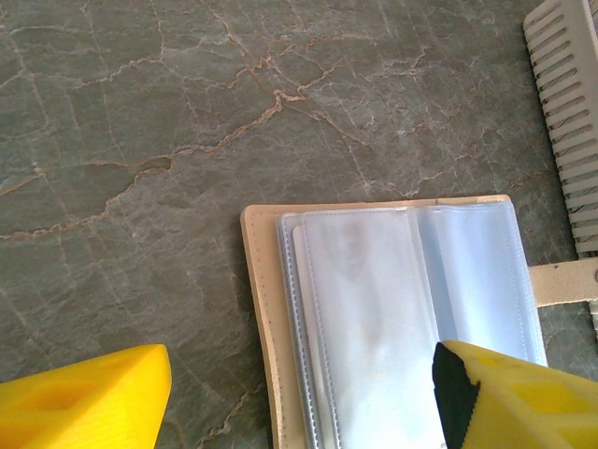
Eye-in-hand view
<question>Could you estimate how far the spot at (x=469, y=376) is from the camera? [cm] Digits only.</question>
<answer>7.2</answer>
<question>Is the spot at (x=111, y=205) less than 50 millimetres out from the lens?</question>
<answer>no</answer>
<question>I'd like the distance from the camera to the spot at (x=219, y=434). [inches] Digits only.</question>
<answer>4.5</answer>
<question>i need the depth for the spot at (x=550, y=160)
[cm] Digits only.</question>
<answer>24.8</answer>
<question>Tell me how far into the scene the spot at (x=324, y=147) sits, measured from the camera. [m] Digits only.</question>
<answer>0.156</answer>
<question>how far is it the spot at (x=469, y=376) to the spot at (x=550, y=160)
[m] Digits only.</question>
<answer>0.236</answer>
